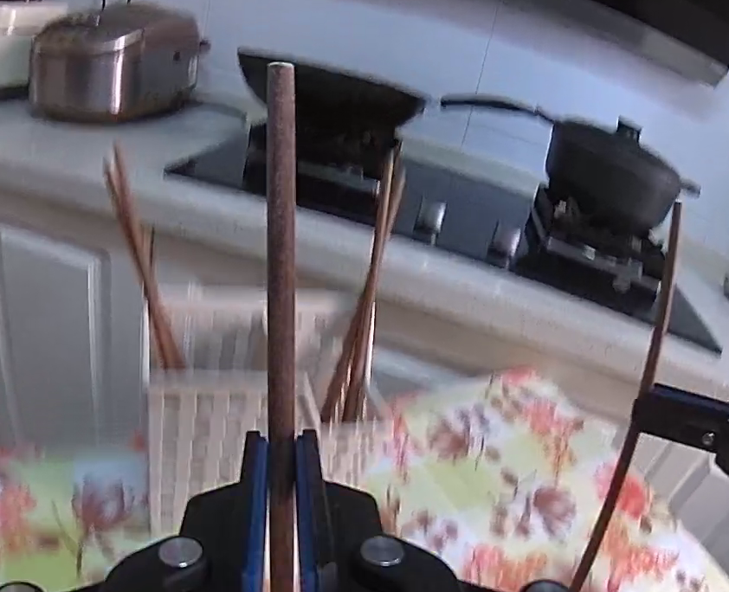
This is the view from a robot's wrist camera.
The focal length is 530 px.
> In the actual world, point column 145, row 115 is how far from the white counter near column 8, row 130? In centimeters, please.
25.5 cm
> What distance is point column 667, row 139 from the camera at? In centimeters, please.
97.8 cm
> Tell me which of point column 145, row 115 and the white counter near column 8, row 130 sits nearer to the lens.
the white counter near column 8, row 130
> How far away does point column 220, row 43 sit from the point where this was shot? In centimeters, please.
105.2 cm
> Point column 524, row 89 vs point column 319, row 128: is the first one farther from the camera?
yep
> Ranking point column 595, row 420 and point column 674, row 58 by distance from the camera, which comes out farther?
point column 674, row 58
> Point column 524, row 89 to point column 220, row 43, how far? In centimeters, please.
65.3 cm
